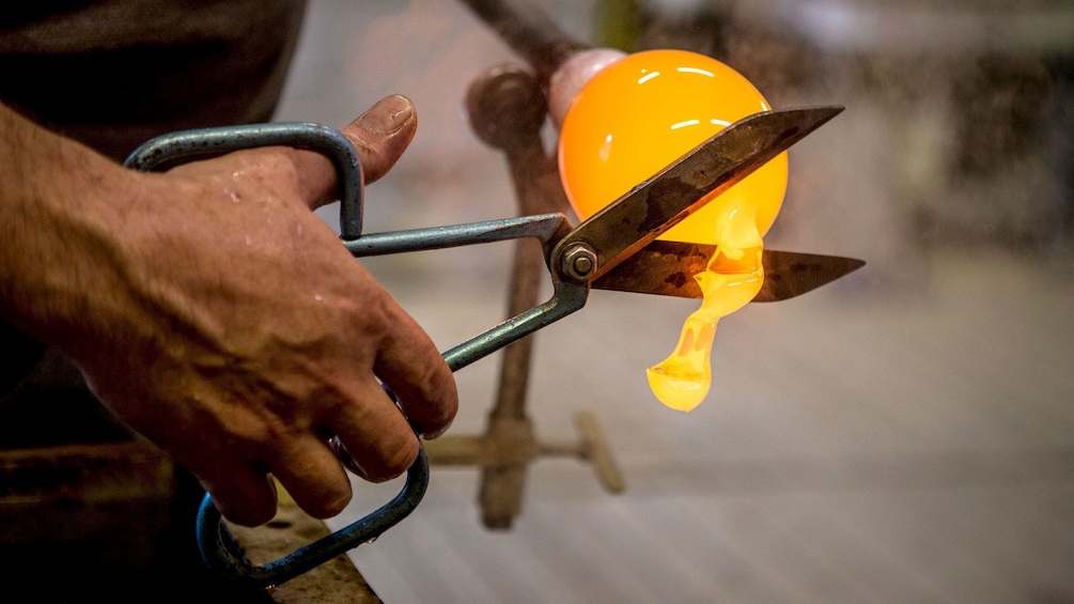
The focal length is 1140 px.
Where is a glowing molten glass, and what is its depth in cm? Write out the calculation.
Pixel: (647, 144)
Opposite edges: (640, 53), (707, 389)
Apparent size = √((707 − 640)² + (389 − 53)²) = 343 px
Actual size ≈ 11.2 cm
Depth = focal length × actual size / apparent size = 1140 × 11.2 / 343 = 37.2 cm
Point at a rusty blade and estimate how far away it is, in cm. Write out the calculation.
Pixel: (691, 182)
Opposite edges: (561, 248), (840, 107)
Apparent size = √((840 − 561)² + (248 − 107)²) = 313 px
Actual size ≈ 9.7 cm
Depth = focal length × actual size / apparent size = 1140 × 9.7 / 313 = 35.3 cm
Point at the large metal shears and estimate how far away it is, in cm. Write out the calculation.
Pixel: (567, 262)
Opposite edges: (202, 505), (836, 112)
Apparent size = √((836 − 202)² + (505 − 112)²) = 746 px
Actual size ≈ 23.2 cm
Depth = focal length × actual size / apparent size = 1140 × 23.2 / 746 = 35.5 cm
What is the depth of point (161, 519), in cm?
46.2
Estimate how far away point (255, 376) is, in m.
0.310
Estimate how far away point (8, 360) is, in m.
0.430
